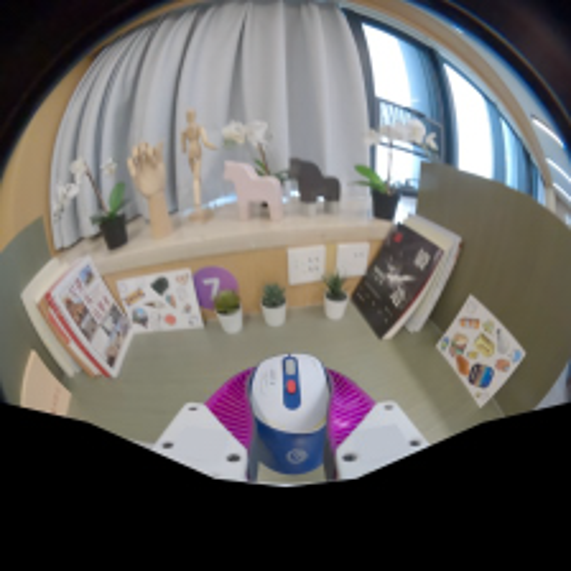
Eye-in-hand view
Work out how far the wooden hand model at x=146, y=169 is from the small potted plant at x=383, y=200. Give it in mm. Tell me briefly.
Approximately 584 mm.

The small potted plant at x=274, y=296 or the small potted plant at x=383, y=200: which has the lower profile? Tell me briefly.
The small potted plant at x=274, y=296 is less tall.

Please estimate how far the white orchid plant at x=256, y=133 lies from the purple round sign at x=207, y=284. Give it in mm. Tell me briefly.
It comes to 404 mm.

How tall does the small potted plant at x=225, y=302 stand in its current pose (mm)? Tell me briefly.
Its top is 93 mm up.

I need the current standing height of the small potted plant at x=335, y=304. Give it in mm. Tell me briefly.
It's 105 mm tall.

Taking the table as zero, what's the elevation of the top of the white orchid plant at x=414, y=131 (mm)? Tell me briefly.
It reaches 477 mm.

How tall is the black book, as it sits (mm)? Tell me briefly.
It stands 205 mm high.

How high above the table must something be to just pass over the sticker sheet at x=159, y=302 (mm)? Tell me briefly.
It reaches 137 mm.

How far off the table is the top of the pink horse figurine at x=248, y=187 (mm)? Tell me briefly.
Its top is 346 mm up.

